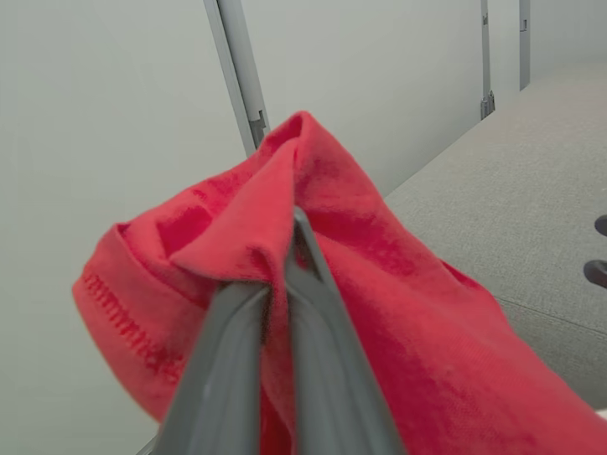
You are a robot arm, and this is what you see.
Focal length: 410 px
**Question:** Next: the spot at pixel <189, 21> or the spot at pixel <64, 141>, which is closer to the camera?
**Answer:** the spot at pixel <64, 141>

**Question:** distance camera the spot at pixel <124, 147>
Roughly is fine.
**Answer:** 566 mm

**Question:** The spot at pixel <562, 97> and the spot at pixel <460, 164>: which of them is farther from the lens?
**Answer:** the spot at pixel <562, 97>

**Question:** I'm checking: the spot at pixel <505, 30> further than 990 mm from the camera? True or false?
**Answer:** true

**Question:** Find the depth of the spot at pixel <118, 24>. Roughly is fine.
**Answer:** 523 mm

